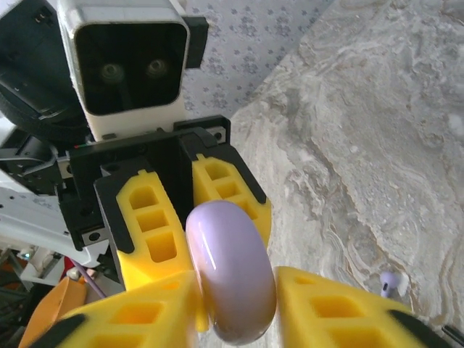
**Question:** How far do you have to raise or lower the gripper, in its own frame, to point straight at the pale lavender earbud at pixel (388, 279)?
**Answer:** down 13.4 centimetres

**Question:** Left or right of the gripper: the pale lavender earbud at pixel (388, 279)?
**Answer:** right

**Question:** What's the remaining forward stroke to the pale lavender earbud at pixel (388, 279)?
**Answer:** 13.0 centimetres

